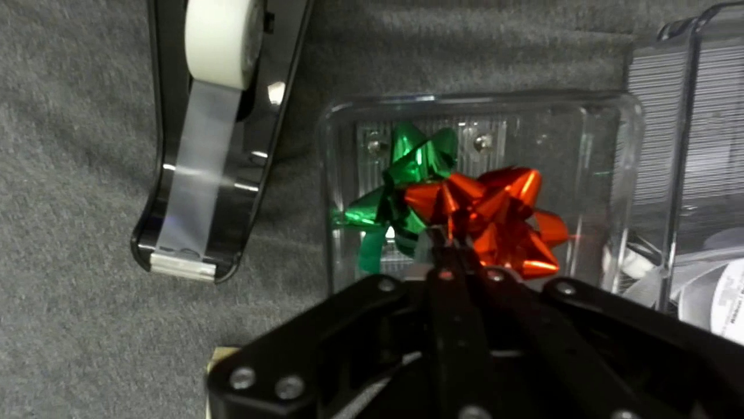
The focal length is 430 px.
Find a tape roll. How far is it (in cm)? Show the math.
Location: (223, 21)
Endpoints: (185, 45), (260, 45)
Size in pixels = 260 - 185 = 75 px
True size ≈ 2.7 cm
Distance = focal length * true size / size in pixels = 430 * 2.7 / 75 = 15.5 cm
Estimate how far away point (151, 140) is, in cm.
22.1
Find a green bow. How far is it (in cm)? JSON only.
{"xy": [422, 156], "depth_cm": 17.5}
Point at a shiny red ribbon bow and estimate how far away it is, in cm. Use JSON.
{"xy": [484, 205], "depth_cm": 16.1}
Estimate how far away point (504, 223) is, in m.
0.161
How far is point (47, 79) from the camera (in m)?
0.210
